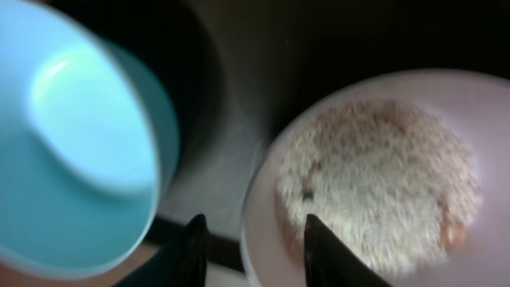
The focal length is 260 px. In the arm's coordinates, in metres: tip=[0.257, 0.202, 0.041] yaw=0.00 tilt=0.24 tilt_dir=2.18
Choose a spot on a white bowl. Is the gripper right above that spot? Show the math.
White bowl: at (464, 96)
Spot straight below the gripper: (264, 189)
Error right in the picture: about 0.085 m
Error up in the picture: about 0.050 m
Picture right, in the arm's axes = (cos(yaw), sin(yaw)) = (cos(0.00), sin(0.00)) = (1.000, 0.000)
Picture up, in the arm's axes = (-sin(yaw), cos(yaw)) = (0.000, 1.000)
Move = error right * picture right + error up * picture up = 0.085 * (1.000, 0.000) + 0.050 * (0.000, 1.000) = (0.085, 0.050) m
New position = tip + move = (0.257, 0.202) + (0.085, 0.050) = (0.342, 0.252) m
Distance to move = sqrt(0.085^2 + 0.050^2) = 0.099 m
Lined up (within 0.02 m)? 0.099 >= 0.02, so no
